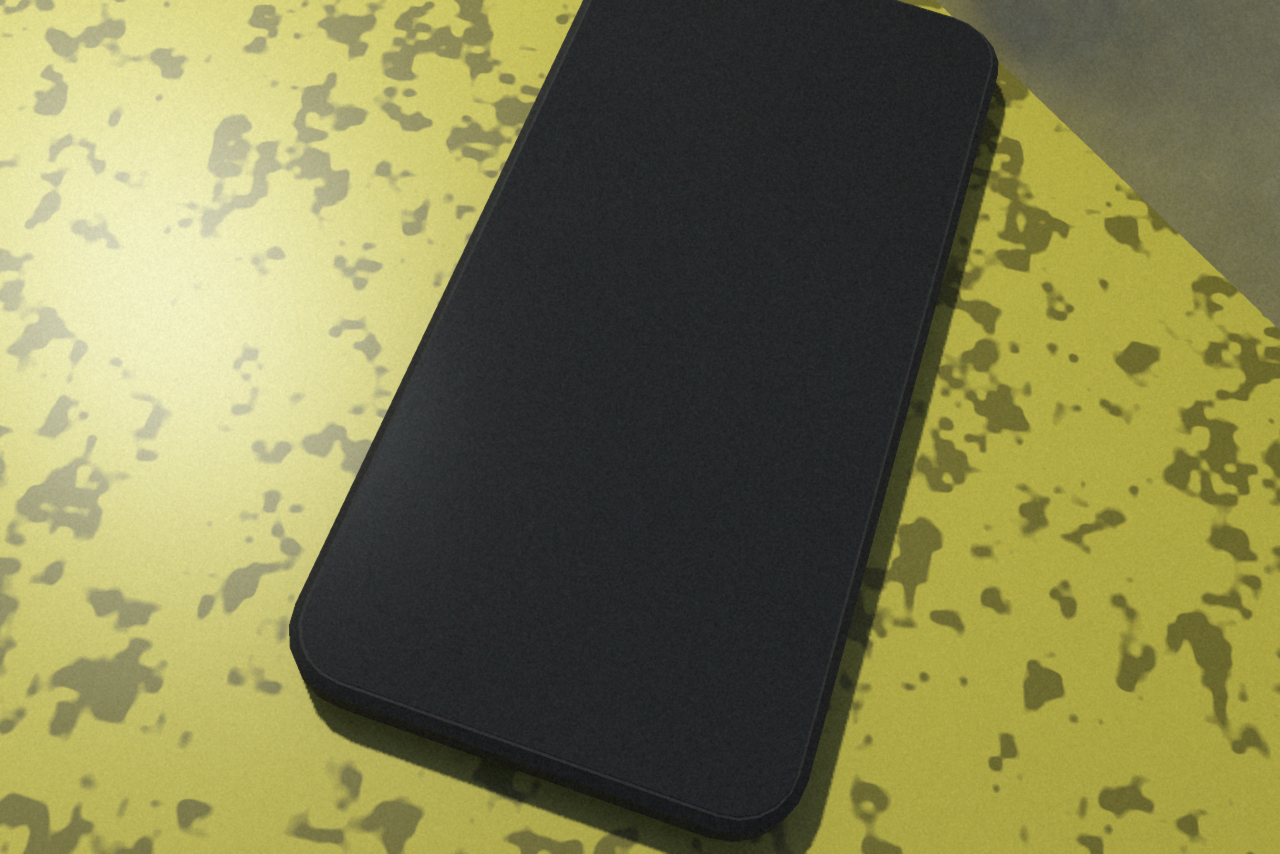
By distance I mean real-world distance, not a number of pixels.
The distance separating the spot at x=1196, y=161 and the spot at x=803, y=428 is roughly 3 inches.
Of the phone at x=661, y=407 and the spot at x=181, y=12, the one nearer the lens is the phone at x=661, y=407.
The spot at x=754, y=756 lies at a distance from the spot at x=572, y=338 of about 3 inches.
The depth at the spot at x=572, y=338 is 9 inches.
